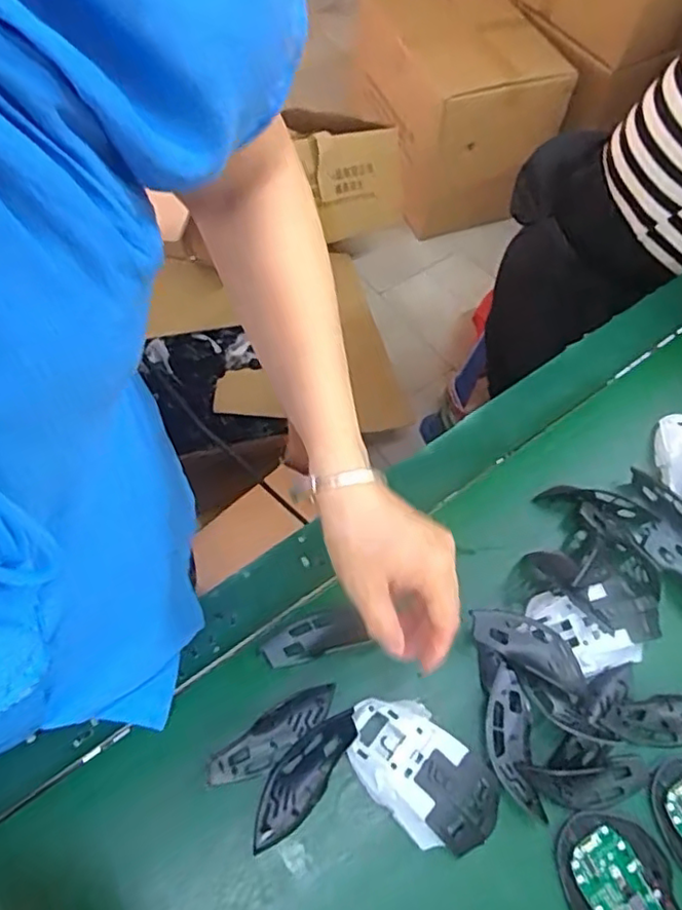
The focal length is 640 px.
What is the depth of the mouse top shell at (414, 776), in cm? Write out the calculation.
Edges: (356, 705), (485, 840)
Real span ≈ 13.0 cm
Apparent span = sqrt((485 - 356)^2 + (840 - 705)^2) = 187 px
Depth = focal length * real span / apparent span = 640 * 13.0 / 187 = 44.5 cm
